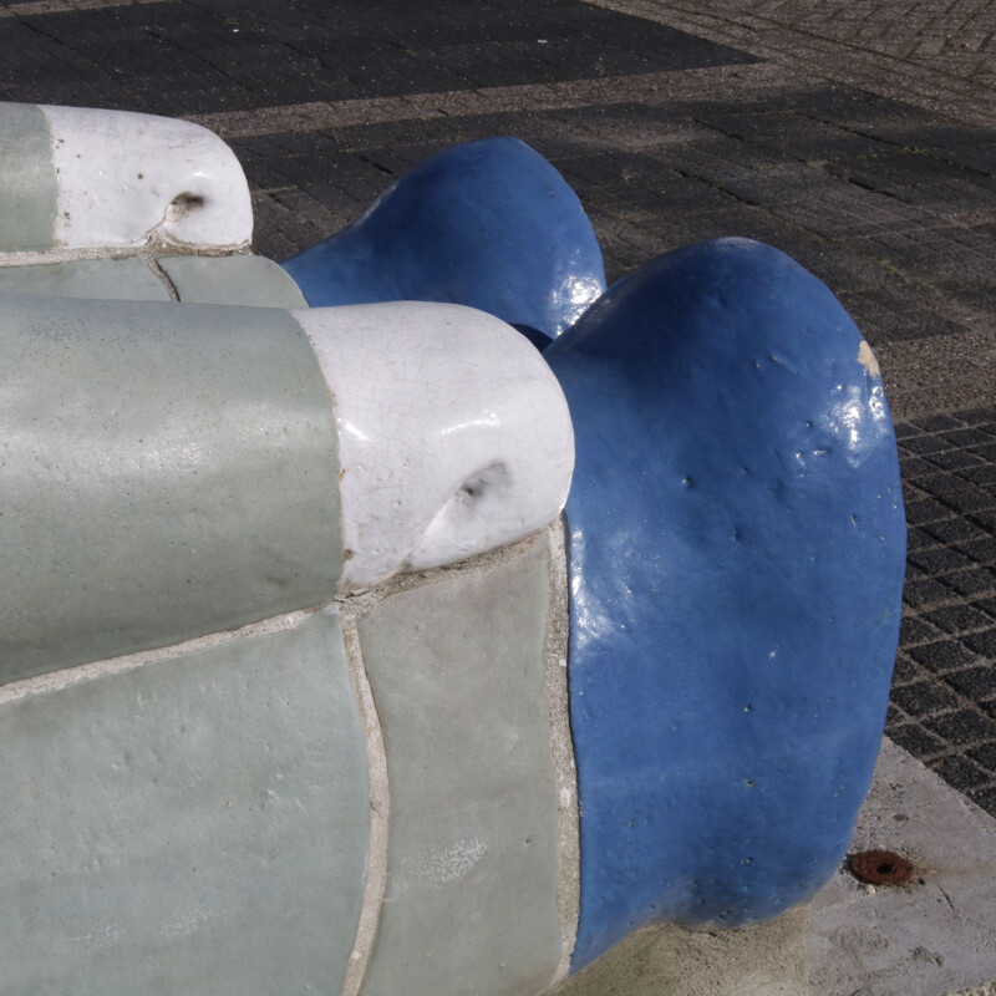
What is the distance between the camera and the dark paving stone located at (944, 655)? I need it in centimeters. ~218 cm
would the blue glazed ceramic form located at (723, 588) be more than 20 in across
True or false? false
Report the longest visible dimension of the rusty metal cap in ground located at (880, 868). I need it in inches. ~2 in
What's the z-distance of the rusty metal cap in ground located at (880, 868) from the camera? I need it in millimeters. ~1785 mm
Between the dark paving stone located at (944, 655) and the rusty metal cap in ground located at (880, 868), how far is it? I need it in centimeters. ~44 cm
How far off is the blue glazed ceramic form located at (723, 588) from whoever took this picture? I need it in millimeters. ~1310 mm
